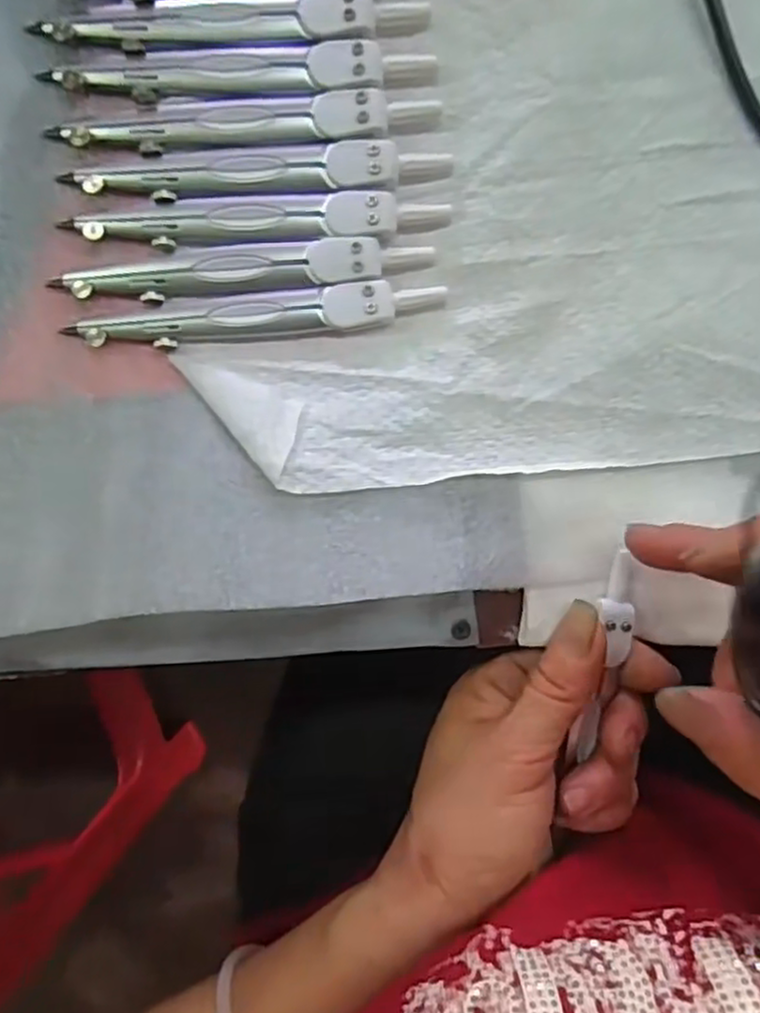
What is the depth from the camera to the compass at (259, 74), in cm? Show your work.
Edges: (42, 81), (434, 56)
Real size across the line of sight ≈ 12.9 cm
Size in the image = √((434 − 42)² + (81 − 56)²) = 393 px
Focal length ≈ 700 px
Depth = focal length × real size / size in the image = 700 × 12.9 / 393 = 23.0 cm
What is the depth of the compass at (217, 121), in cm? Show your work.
Edges: (45, 136), (442, 106)
Real size across the line of sight ≈ 13.2 cm
Size in the image = √((442 − 45)² + (136 − 106)²) = 398 px
Depth = focal length × real size / size in the image = 700 × 13.2 / 398 = 23.2 cm
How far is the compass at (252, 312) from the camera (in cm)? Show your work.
Edges: (64, 335), (446, 296)
Real size across the line of sight ≈ 13.1 cm
Size in the image = √((446 − 64)² + (335 − 296)²) = 384 px
Depth = focal length × real size / size in the image = 700 × 13.1 / 384 = 23.9 cm
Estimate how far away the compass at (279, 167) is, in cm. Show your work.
Edges: (66, 184), (454, 159)
Real size across the line of sight ≈ 12.9 cm
Size in the image = √((454 − 66)² + (184 − 159)²) = 389 px
Depth = focal length × real size / size in the image = 700 × 12.9 / 389 = 23.2 cm
